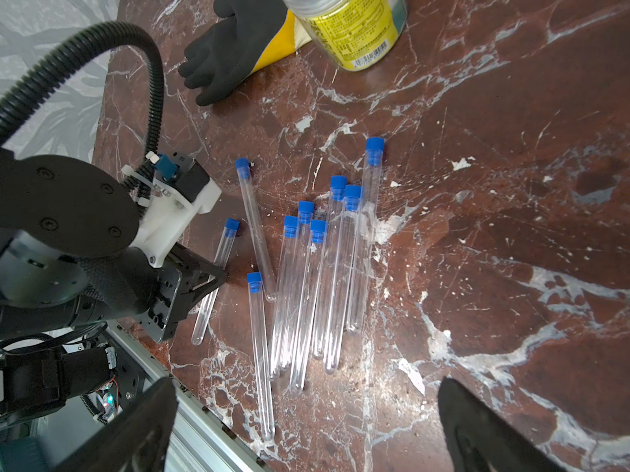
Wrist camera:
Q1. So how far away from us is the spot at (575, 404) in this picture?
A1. Approximately 0.168 m

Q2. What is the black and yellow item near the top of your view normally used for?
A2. It looks like a glove, which is normally worn to protect the hands.

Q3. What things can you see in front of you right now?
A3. I can see clear tubes with blue caps, a black and yellow glove, a container with a yellow label, and part of a robot arm with a ribbed black hose.

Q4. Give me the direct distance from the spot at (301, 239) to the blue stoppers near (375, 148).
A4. Approximately 0.107 m

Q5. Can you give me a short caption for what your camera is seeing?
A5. A robot arm beside a scattered group of clear tubes on a reddish-brown marbled surface.

